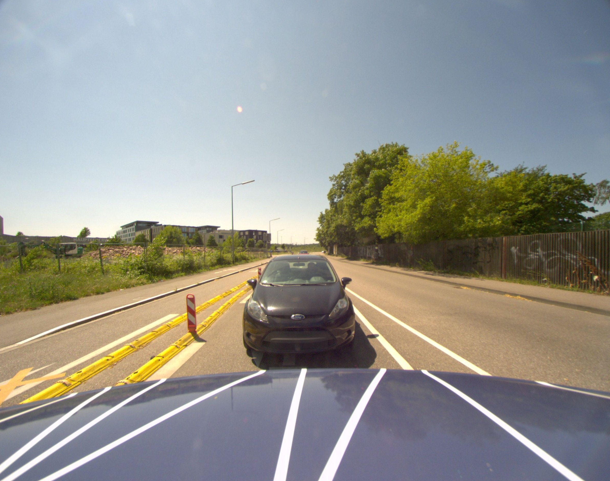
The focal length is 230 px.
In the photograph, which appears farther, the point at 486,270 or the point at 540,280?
the point at 486,270

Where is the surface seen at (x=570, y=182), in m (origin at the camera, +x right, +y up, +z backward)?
(49.58, 10.78, -44.56)

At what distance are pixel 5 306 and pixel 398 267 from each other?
20.9 metres

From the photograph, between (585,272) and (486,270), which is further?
(486,270)

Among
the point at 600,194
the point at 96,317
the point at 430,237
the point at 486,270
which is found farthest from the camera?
the point at 600,194

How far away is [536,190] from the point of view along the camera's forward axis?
45.6 metres

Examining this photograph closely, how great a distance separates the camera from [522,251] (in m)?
10.1

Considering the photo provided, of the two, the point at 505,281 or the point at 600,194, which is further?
the point at 600,194

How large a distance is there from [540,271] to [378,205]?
1590 centimetres

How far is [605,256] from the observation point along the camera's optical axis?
7.46 meters

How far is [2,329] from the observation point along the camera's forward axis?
5.08 metres

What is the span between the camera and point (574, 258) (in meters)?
8.26

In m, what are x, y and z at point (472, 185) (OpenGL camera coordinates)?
(11.02, 3.62, -15.70)

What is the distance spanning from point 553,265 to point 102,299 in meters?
16.6

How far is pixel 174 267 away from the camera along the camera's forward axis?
14.2m

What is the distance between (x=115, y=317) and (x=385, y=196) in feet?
59.9

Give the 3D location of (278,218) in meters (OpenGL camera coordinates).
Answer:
(-6.02, 4.88, -53.19)

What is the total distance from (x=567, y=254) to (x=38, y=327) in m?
15.9

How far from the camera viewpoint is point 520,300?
7.58m

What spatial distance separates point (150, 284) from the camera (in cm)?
1109

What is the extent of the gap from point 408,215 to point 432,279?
546cm

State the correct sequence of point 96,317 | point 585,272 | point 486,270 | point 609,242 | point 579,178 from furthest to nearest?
point 579,178 → point 486,270 → point 585,272 → point 609,242 → point 96,317

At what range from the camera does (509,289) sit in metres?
9.20
